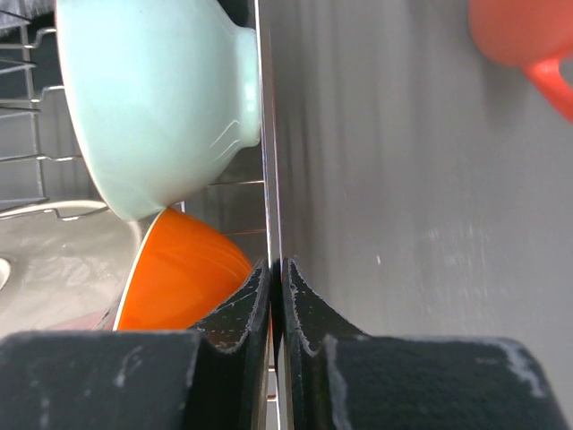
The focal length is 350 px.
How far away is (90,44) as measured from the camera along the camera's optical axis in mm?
108

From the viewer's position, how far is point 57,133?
267 millimetres

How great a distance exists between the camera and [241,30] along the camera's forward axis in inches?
5.51

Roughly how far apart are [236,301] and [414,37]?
196mm

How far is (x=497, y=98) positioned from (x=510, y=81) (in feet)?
0.038

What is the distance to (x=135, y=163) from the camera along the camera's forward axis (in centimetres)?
12.3

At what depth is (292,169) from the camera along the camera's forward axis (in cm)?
23.2

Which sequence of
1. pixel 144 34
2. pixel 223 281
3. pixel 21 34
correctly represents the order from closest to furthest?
pixel 144 34 → pixel 223 281 → pixel 21 34

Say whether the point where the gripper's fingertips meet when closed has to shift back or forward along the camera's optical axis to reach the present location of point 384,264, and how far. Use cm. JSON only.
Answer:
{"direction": "forward", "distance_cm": 7.5}

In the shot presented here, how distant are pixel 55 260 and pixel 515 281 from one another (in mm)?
305

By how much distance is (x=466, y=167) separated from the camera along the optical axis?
0.686 feet

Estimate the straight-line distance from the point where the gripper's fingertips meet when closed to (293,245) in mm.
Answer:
88

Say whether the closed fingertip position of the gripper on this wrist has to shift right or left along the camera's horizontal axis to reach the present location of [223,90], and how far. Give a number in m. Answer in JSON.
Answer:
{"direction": "left", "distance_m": 0.020}

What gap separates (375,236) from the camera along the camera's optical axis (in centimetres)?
22.4

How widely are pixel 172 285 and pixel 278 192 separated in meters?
0.122

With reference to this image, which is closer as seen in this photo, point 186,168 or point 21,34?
point 186,168

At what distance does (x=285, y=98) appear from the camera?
0.754 feet

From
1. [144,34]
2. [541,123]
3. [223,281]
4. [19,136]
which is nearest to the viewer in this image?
[144,34]

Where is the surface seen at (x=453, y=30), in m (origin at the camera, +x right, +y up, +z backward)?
(0.099, 0.110, -0.205)

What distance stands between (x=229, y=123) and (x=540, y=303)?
0.206 metres

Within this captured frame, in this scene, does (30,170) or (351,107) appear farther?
(30,170)

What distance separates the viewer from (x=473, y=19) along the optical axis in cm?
19.1

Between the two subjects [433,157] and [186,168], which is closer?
[186,168]

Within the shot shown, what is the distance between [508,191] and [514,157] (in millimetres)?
20

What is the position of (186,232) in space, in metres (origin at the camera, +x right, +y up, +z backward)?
(-0.040, -0.006, -0.142)

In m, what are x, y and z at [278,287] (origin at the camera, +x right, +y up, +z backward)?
(-0.002, -0.022, -0.112)

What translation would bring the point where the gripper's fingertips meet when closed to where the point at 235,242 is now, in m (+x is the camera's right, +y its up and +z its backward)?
(-0.031, 0.003, -0.093)
